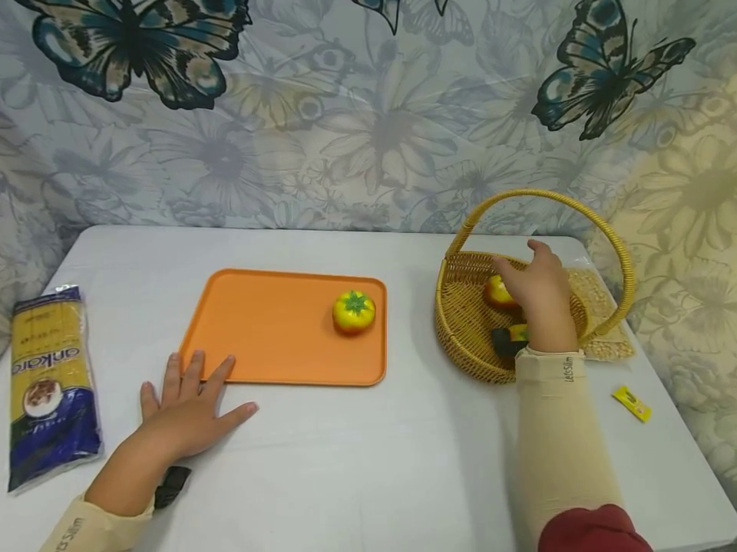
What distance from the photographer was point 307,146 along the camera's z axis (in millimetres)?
581

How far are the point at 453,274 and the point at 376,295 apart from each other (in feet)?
0.504

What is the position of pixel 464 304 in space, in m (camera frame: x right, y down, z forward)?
(0.175, 0.058, 0.639)

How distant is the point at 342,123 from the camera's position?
0.540 meters

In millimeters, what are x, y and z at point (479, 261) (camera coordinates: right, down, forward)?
(204, -30, 646)

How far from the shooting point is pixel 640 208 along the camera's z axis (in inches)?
24.44

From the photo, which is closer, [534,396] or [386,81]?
[534,396]

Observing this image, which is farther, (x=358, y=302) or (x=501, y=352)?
(x=358, y=302)

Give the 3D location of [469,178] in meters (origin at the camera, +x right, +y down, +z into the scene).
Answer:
(0.179, -0.191, 0.622)

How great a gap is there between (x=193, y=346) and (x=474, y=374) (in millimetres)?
423

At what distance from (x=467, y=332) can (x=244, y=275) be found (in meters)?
0.398

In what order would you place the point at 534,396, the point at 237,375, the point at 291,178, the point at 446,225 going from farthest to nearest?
the point at 446,225, the point at 291,178, the point at 237,375, the point at 534,396

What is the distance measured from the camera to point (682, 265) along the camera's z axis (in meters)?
0.552

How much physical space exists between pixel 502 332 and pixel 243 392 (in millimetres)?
376

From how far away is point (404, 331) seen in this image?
23.85 inches

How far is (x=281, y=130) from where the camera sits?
551mm

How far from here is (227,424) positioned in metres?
0.481

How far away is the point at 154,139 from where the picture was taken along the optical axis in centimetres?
55.7

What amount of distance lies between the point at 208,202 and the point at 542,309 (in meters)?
0.582

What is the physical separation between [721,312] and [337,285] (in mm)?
610

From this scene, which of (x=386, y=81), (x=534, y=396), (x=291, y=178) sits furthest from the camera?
(x=291, y=178)

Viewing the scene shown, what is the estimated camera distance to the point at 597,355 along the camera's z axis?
0.566 m

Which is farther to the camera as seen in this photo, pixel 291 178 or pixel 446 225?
pixel 446 225
